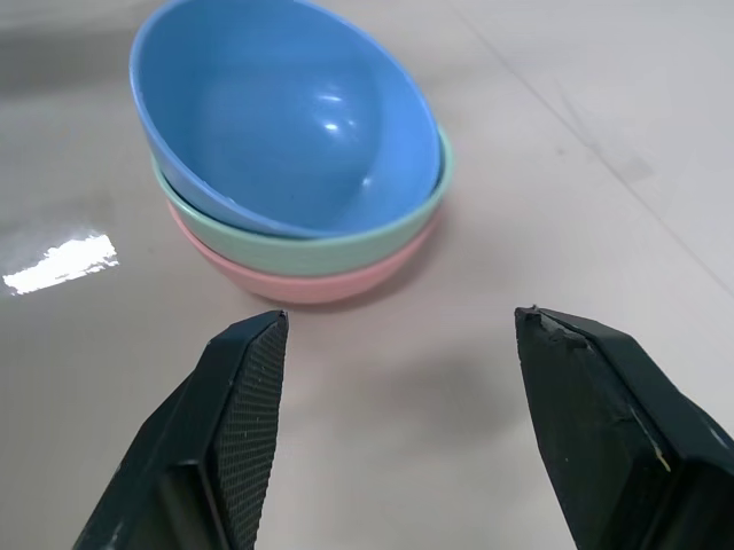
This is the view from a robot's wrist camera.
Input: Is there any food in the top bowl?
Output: No, there is no food in the top bowl.
Input: If you measured straight from the pink bowl @ (309, 282) to the green bowl @ (345, 245) with a ruler, what would you get, in m?
Output: 0.026 metres
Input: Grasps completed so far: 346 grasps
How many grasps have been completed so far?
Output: So far, 346 grasps have been completed.
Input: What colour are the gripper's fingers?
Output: The gripper's fingers are black.
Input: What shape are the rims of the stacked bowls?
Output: The rims of the bowls are round.
